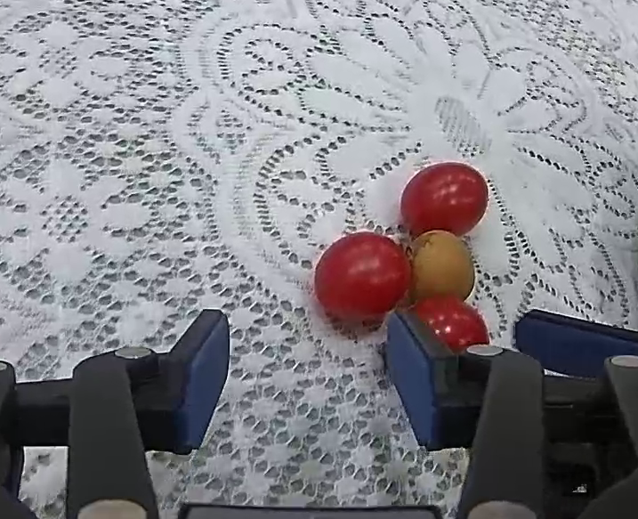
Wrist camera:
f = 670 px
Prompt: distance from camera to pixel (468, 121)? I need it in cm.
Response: 29.9 centimetres

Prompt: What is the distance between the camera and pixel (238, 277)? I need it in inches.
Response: 8.5 inches

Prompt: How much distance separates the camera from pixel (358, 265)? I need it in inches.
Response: 8.1 inches

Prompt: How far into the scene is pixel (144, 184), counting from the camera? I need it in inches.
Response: 8.7 inches

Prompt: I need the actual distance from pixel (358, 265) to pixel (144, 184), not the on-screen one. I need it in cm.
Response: 7.8 centimetres

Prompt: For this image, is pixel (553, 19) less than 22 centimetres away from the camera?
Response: no

